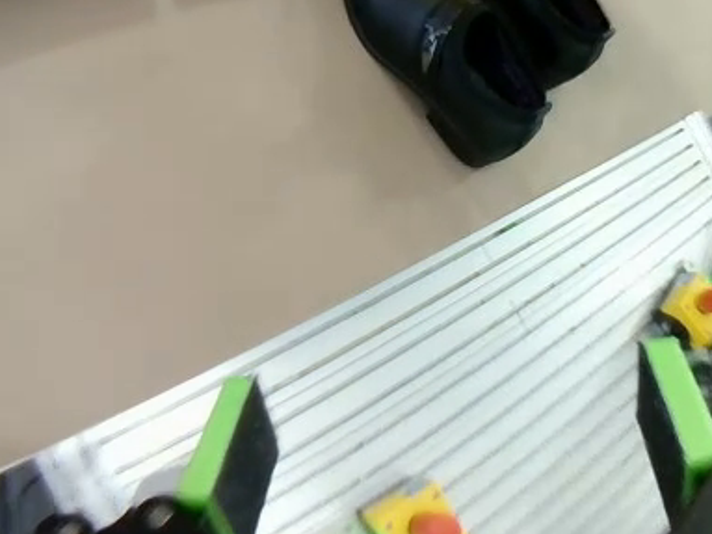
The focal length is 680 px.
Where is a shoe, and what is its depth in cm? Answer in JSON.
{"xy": [443, 41], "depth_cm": 56.4}
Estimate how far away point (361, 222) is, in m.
0.564
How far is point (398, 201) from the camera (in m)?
0.588
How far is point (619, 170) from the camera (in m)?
0.942
